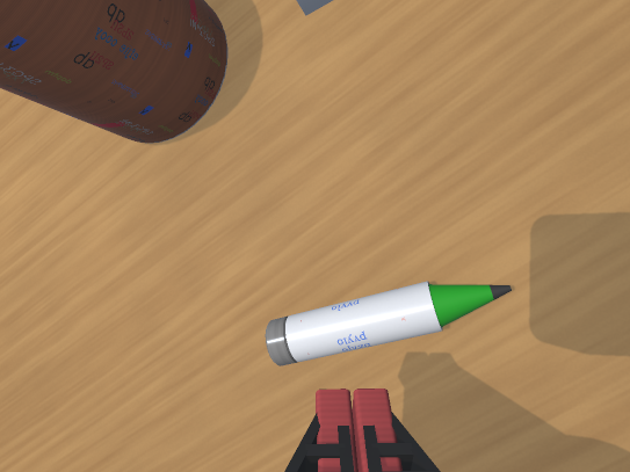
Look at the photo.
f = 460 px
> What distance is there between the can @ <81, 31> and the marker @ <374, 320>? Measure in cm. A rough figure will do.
13
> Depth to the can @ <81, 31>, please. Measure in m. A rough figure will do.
0.13
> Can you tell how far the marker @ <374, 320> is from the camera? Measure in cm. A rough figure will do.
16
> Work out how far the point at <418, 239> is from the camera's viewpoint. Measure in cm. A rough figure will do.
17
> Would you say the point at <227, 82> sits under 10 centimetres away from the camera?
No
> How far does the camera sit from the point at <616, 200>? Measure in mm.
156
